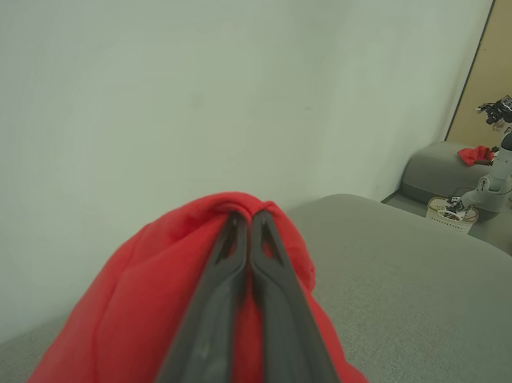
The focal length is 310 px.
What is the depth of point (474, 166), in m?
1.464
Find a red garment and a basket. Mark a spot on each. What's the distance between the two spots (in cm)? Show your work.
Red garment: at (473, 155), depth ≈ 150.7 cm
Basket: at (459, 220), depth ≈ 131.6 cm
Offset across the image ≈ 37.8 cm
Depth offset = 150.7 - 131.6 = 19.1 cm
Distance = √(offset across the image² + depth offset²) = √(37.8² + 19.1²) = 42.4 cm
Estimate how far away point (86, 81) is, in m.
0.291
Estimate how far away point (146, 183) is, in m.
0.388
